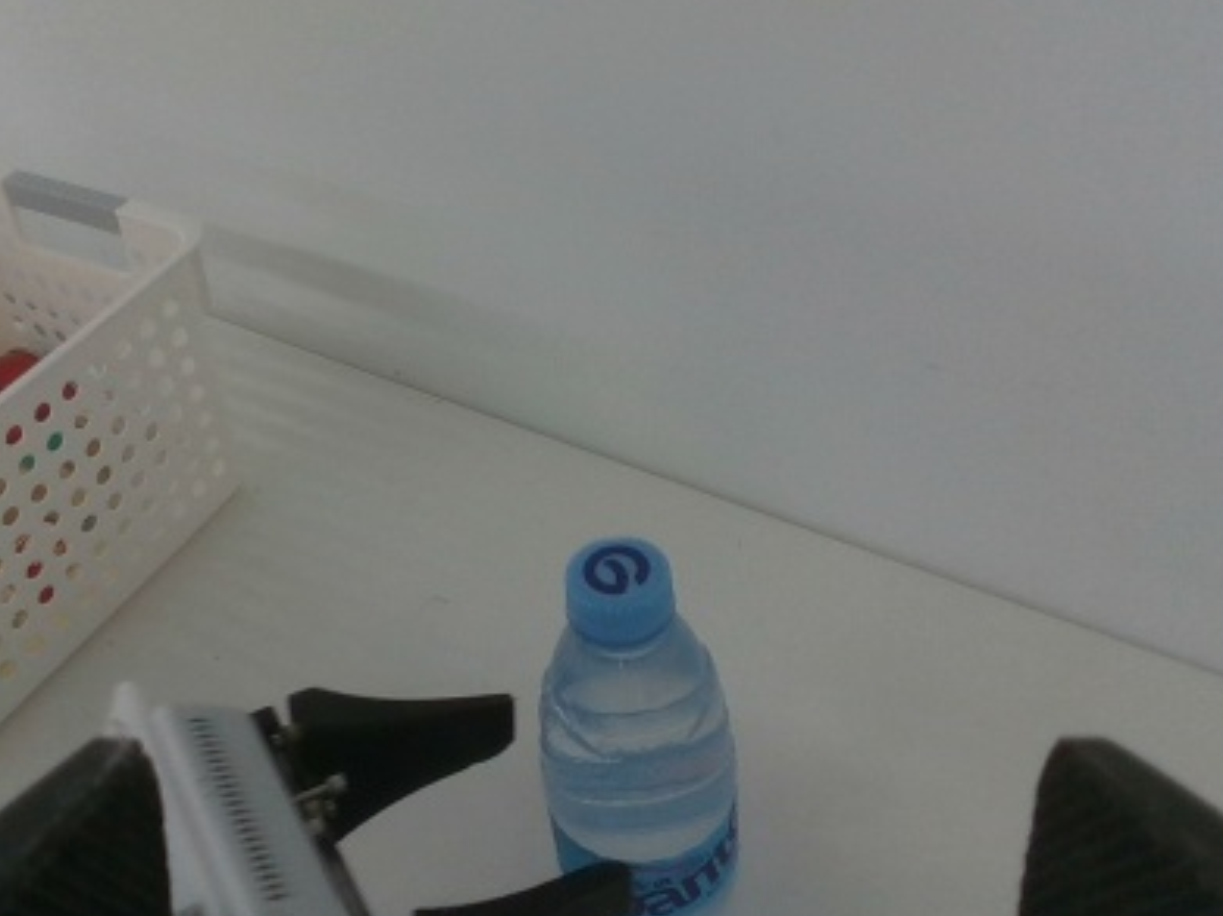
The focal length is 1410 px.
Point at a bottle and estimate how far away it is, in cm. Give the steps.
Location: (633, 708)
Endpoints: (543, 756), (728, 725)
Span in the image = √((728 − 543)² + (756 − 725)²) = 188 px
Actual span ≈ 5.8 cm
Distance from the camera = focal length × actual span / span in the image = 1410 × 5.8 / 188 = 43.5 cm
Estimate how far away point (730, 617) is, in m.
0.589
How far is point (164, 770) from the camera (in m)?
0.337
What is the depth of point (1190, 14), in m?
0.389
